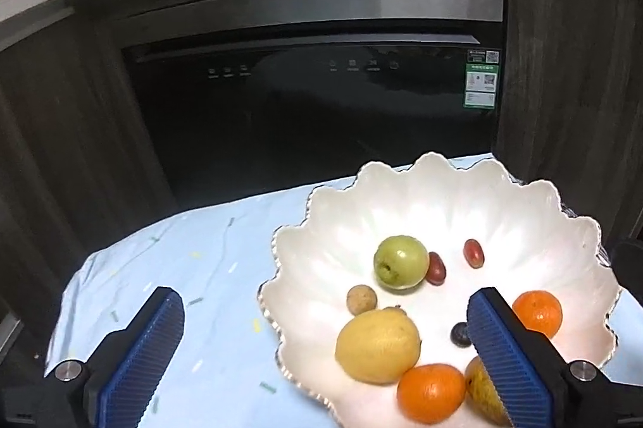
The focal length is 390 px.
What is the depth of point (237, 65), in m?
0.544
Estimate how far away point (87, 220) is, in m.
0.571
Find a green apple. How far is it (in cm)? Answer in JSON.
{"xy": [400, 262], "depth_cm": 31.2}
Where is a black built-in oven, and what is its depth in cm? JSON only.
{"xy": [318, 96], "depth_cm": 55.0}
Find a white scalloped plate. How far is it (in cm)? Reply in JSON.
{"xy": [538, 210], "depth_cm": 32.7}
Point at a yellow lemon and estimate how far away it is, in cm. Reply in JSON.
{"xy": [376, 344], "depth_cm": 24.3}
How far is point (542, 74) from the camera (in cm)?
44.8
